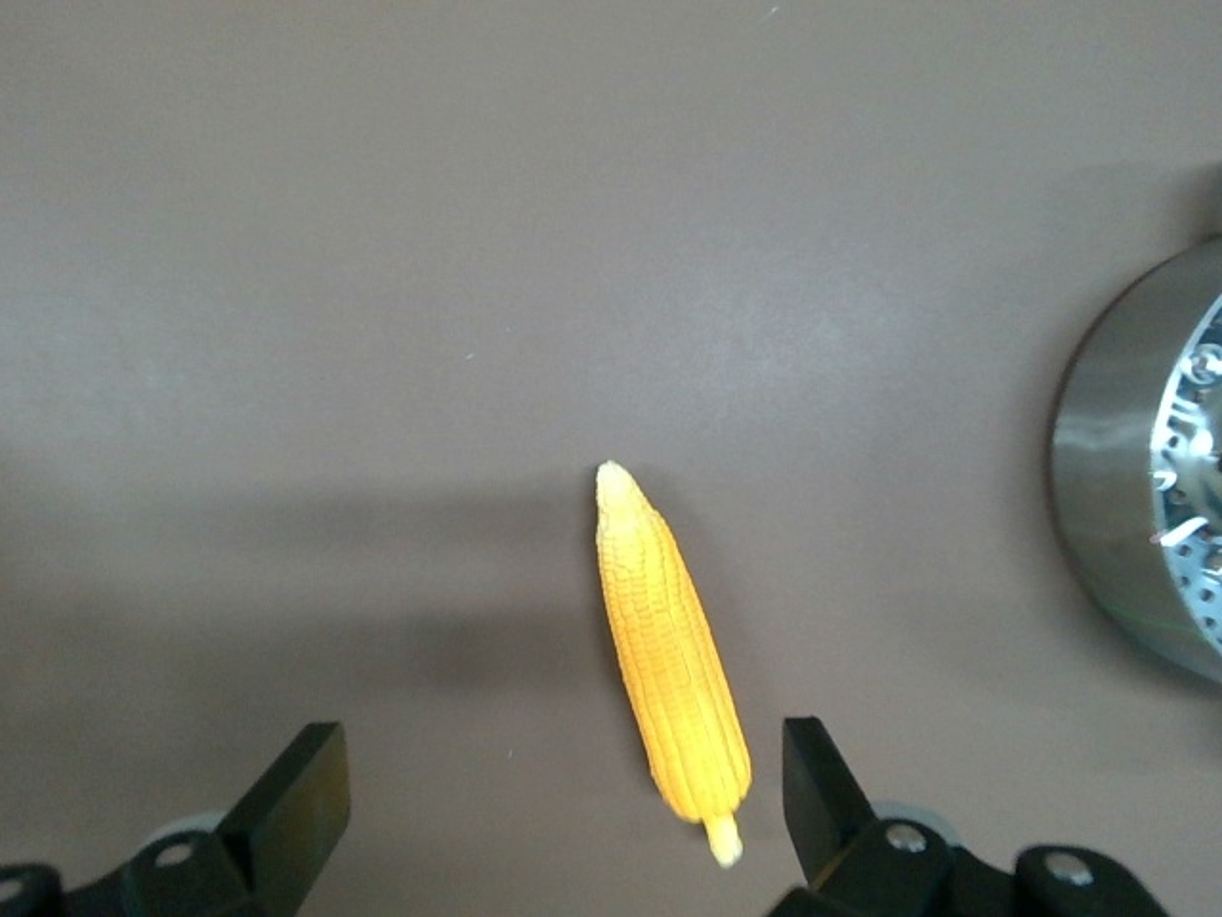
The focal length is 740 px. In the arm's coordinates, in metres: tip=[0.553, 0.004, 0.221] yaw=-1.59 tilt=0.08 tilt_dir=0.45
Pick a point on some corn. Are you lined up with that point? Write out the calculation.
Corn: at (673, 673)
Spot straight below the gripper: (603, 574)
Gap right in the image ≈ 0.032 m
Gap up in the image ≈ -0.043 m
Image right, in the arm's axes = (cos(yaw), sin(yaw)) = (cos(-1.59), sin(-1.59)) = (-0.019, -1.000)
Image up, in the arm's axes = (-sin(yaw), cos(yaw)) = (1.000, -0.019)
Move = gap right * image right + gap up * image up = 0.032 * (-0.019, -1.000) + (-0.043) * (1.000, -0.019) = (-0.044, -0.031) m
Target = tip + move = (0.553, 0.004) + (-0.044, -0.031) = (0.509, -0.027) m
Length of the move = sqrt((-0.044)^2 + (-0.031)^2) = 0.054 m
Lined up (within 0.02 m)? 0.054 >= 0.02, so no
